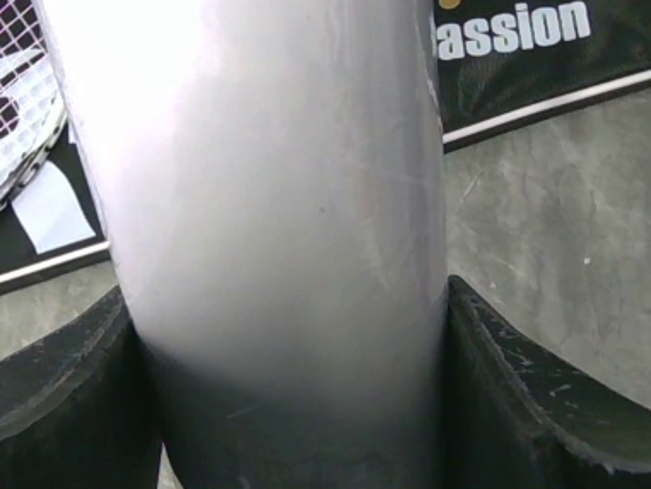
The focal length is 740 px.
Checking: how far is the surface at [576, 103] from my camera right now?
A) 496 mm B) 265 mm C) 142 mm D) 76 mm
B
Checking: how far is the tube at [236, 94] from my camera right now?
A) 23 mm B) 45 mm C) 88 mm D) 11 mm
C
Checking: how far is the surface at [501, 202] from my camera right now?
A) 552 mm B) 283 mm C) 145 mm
B
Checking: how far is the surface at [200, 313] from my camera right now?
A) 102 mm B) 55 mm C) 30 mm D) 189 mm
A
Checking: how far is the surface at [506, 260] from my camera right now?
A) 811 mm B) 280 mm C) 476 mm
B
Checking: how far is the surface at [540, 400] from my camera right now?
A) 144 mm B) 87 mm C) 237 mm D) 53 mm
B
